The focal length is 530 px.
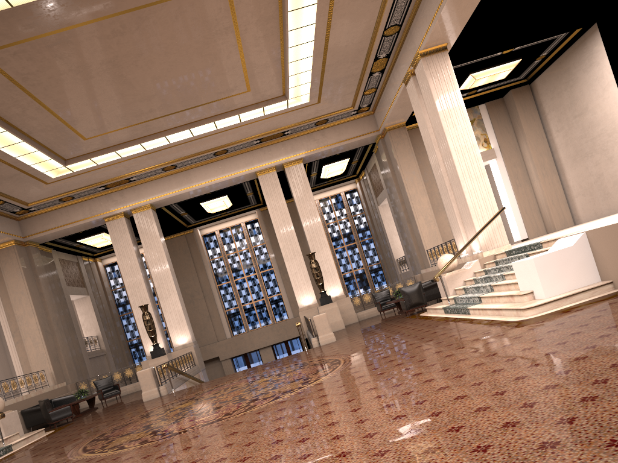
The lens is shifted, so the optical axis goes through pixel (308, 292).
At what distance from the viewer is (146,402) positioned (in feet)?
44.7

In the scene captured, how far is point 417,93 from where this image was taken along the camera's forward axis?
14.3 m

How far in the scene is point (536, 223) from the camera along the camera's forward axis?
19.8 m

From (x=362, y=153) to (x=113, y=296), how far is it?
14076mm

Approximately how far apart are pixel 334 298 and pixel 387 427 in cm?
1503

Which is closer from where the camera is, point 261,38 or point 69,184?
point 261,38

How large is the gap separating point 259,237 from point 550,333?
21522 millimetres

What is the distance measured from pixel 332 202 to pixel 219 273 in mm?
6725

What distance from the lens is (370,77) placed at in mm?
16330

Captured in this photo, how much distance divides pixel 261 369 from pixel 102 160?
873 cm

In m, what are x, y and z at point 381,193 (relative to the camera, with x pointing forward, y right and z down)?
(23.14, 3.16, -4.32)

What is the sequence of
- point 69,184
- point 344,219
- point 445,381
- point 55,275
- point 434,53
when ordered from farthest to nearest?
1. point 344,219
2. point 55,275
3. point 69,184
4. point 434,53
5. point 445,381

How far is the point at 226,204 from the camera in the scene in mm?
22957

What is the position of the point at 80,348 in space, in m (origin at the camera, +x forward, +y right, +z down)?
(21.22, -9.12, 2.22)

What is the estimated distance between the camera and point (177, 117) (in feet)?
50.5

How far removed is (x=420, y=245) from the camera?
19.3 m

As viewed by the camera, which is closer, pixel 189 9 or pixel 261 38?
pixel 189 9

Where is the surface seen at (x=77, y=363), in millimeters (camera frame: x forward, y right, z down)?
(20435, -8895, 2722)

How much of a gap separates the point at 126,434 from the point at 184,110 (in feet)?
31.9

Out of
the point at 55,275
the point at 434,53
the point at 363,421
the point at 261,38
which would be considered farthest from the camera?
the point at 55,275

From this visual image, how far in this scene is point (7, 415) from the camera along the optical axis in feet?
42.8

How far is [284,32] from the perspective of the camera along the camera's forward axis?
40.7ft

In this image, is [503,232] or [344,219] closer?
[503,232]
